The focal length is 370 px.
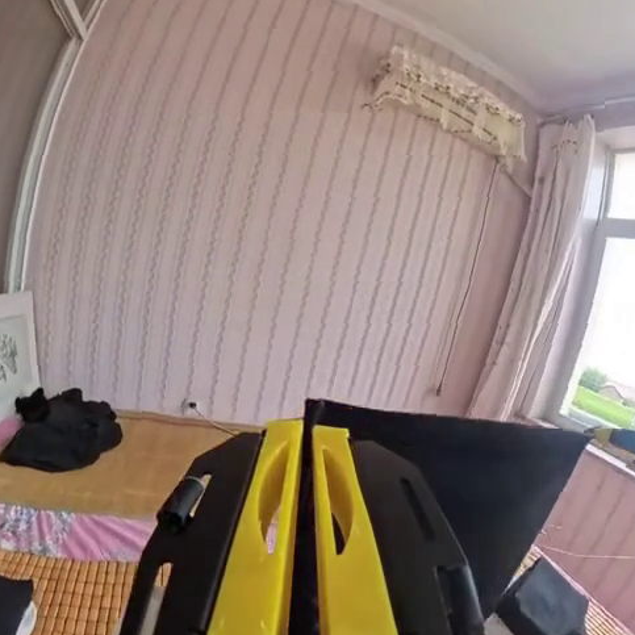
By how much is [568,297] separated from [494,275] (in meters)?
0.52

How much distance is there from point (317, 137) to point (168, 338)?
1.38 metres

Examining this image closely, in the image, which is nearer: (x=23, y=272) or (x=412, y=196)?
(x=23, y=272)

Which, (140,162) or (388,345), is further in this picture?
(388,345)

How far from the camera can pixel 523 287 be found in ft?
7.24

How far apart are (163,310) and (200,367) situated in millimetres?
370

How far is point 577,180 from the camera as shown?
2.09m

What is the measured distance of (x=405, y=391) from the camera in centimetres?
236.0

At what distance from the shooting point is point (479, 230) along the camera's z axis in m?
2.36

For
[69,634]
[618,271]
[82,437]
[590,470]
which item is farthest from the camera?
[618,271]

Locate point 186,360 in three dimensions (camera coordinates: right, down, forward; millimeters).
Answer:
(-723, 215, 1963)

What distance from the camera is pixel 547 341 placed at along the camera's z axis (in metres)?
2.14

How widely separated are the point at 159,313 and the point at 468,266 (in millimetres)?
1906

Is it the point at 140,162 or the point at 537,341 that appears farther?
the point at 537,341

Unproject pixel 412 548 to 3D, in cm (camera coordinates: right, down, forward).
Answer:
(2.1, 4.8, 6.7)

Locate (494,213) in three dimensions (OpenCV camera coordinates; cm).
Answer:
(118.5, -75.9, 238.2)

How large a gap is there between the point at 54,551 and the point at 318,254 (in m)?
1.84

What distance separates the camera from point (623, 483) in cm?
138.3

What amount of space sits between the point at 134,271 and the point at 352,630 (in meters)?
2.06

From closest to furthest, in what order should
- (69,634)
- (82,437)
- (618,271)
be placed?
(69,634)
(82,437)
(618,271)

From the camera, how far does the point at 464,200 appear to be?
2.31m

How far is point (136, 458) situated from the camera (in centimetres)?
135.0

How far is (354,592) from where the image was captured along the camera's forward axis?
5.7 centimetres
